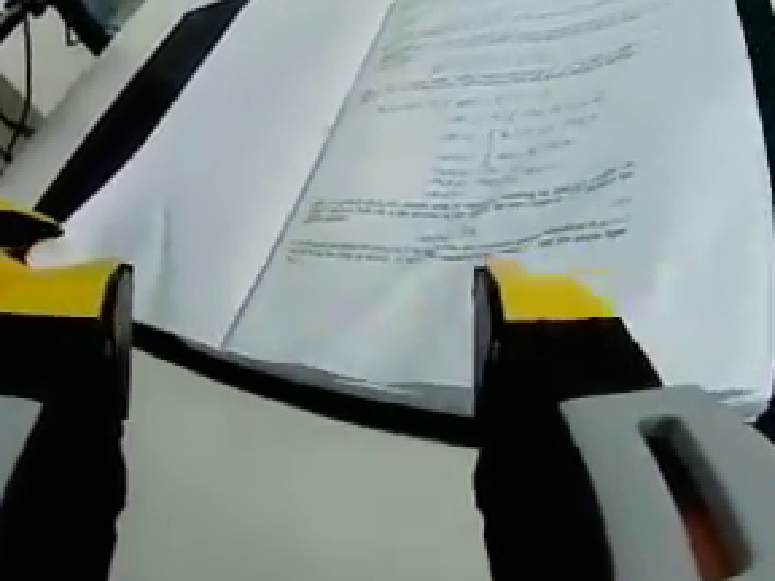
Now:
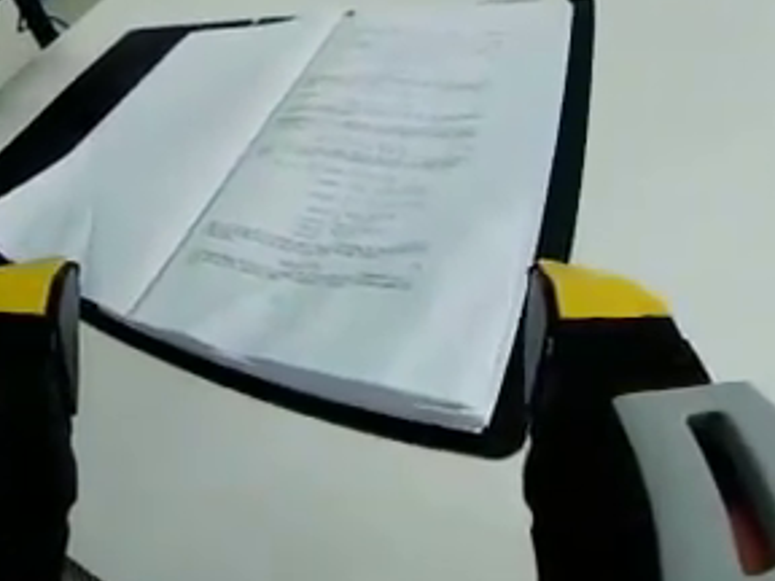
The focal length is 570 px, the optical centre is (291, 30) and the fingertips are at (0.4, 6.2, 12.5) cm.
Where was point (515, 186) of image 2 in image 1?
[716, 65]
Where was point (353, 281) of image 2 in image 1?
[533, 242]
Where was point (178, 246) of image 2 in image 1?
[276, 242]
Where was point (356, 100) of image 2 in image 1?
[471, 14]
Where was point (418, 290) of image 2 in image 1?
[636, 233]
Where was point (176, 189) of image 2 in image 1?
[264, 171]
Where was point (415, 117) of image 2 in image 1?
[553, 14]
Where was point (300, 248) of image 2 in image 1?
[443, 213]
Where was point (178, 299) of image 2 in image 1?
[288, 316]
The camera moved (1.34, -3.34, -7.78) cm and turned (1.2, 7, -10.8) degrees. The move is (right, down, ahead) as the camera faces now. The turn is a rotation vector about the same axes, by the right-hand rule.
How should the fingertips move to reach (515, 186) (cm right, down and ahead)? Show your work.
In image 1: (716, 65)
Lens distortion: too large to triangulate
Estimated depth ≈ 25.1 cm
Right of the camera ≈ 10.7 cm
Down from the camera ≈ 7.5 cm
From the fingertips = (right, down, depth) − fingertips = (10.7, 7.5, 25.1) − (0.4, 6.2, 12.5) = (10.3, 1.3, 12.6) cm
Is that point where the fingertips would close? no
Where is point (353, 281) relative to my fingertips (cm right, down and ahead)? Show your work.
In image 1: (533, 242)
Lens distortion: too large to triangulate
Estimated depth ≈ 23.6 cm
Right of the camera ≈ 2.8 cm
Down from the camera ≈ 11.2 cm
From the fingertips = (right, down, depth) − fingertips = (2.8, 11.2, 23.6) − (0.4, 6.2, 12.5) = (2.4, 5.0, 11.1) cm
Is that point where the fingertips would close? no
